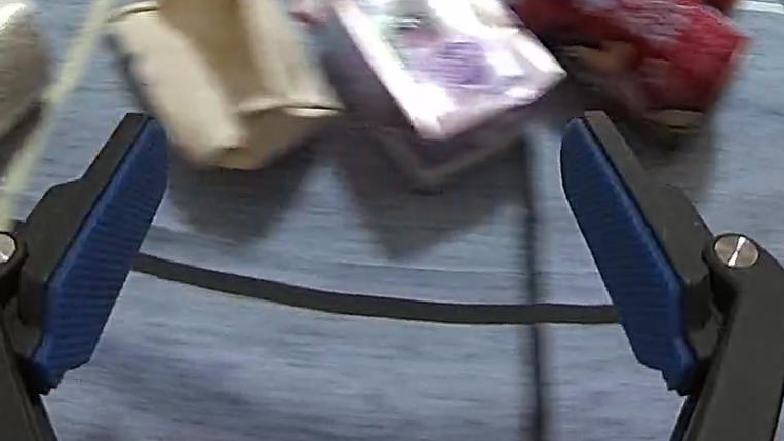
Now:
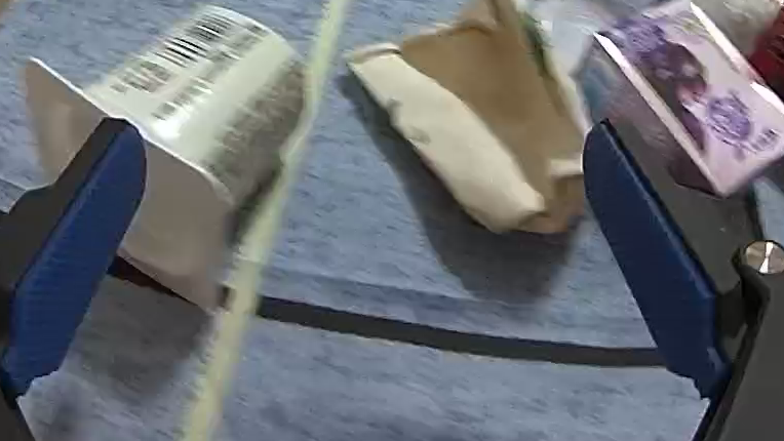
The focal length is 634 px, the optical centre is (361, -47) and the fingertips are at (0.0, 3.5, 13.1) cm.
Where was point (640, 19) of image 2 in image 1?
out of view
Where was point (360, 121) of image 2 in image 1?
[117, 72]
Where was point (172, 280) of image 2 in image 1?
out of view
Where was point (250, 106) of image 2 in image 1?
out of view
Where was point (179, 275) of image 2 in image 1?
out of view
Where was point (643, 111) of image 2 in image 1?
[354, 56]
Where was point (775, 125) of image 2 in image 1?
[523, 70]
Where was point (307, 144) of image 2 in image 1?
[70, 92]
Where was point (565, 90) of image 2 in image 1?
[271, 36]
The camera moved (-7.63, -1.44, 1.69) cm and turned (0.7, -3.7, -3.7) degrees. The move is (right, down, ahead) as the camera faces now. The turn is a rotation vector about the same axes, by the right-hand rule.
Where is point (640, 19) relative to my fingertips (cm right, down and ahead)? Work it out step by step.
In image 1: out of view, so can't triangulate
Depth by eye ≈ 20.2 cm
Right of the camera ≈ 9.6 cm
Down from the camera ≈ 2.3 cm
From the fingertips = (right, down, depth) - fingertips = (9.6, 2.3, 20.2) - (0.0, 3.5, 13.1) = (9.6, -1.2, 7.1) cm
Between the fingers? no
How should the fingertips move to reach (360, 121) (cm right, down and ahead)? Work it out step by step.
In image 1: (117, 72)
Lens distortion: too large to triangulate
Depth by eye ≈ 20.2 cm
Right of the camera ≈ 0.0 cm
Down from the camera ≈ 5.5 cm
From the fingertips = (right, down, depth) - fingertips = (0.0, 5.5, 20.2) - (0.0, 3.5, 13.1) = (0.0, 2.0, 7.1) cm
Between the fingers? no
